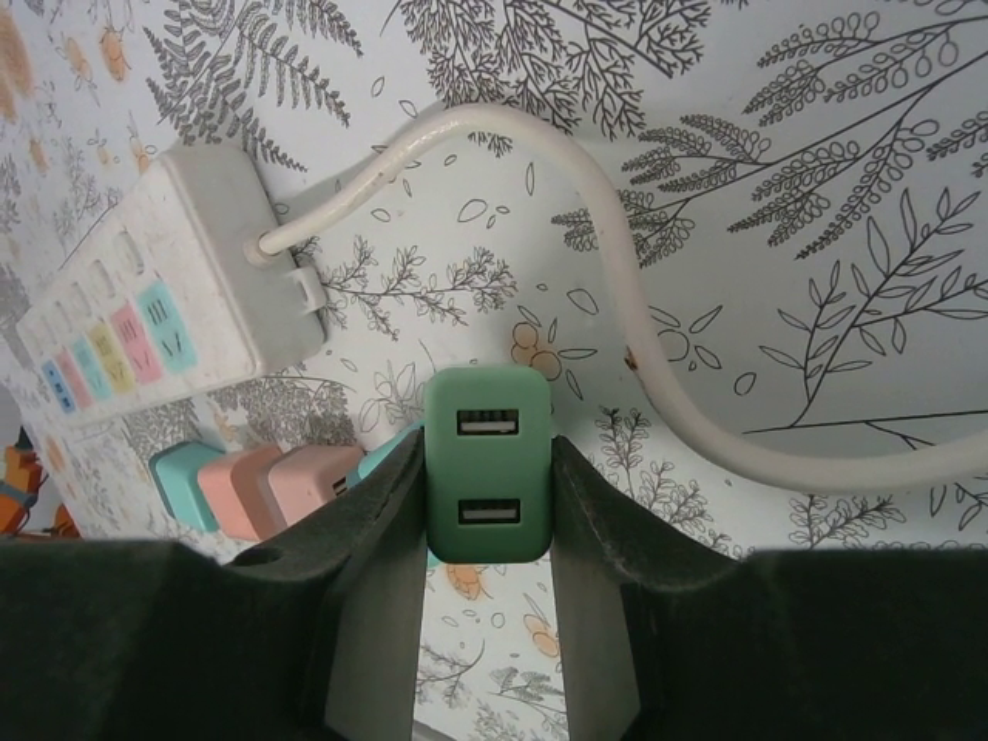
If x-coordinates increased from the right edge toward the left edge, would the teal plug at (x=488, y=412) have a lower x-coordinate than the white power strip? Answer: yes
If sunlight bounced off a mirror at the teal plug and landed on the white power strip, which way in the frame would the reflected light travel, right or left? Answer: left
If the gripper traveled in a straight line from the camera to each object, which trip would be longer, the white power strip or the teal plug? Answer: the white power strip
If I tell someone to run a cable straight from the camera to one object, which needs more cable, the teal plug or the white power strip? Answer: the white power strip
